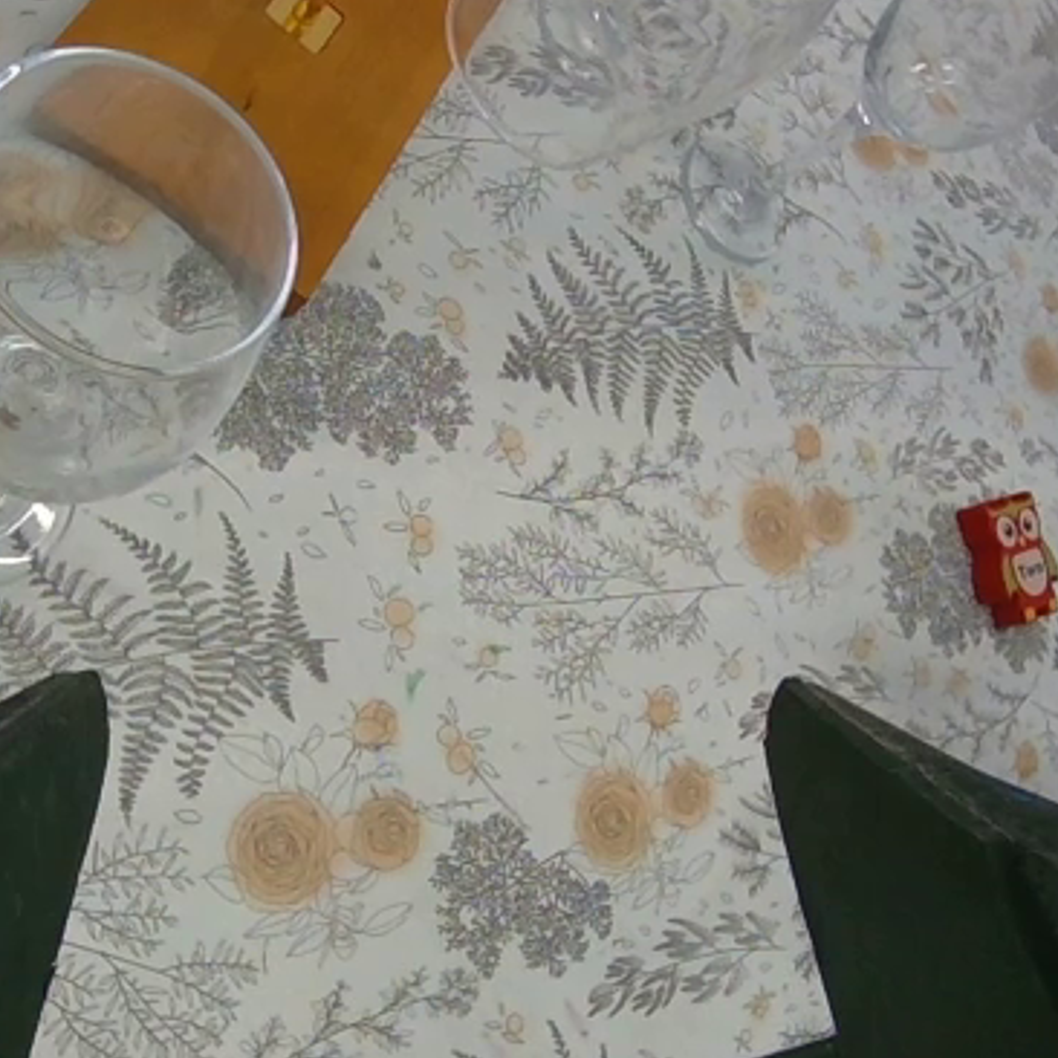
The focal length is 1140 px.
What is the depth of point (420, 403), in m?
0.459
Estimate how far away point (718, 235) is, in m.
0.565
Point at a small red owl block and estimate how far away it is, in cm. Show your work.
Pixel: (1013, 565)
Endpoints: (990, 500), (1031, 623)
Apparent size = sqrt((1031 - 990)^2 + (623 - 500)^2) = 130 px
True size: about 7.0 cm
Depth = focal length * true size / apparent size = 1140 * 7.0 / 130 = 61.4 cm
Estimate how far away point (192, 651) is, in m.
0.392
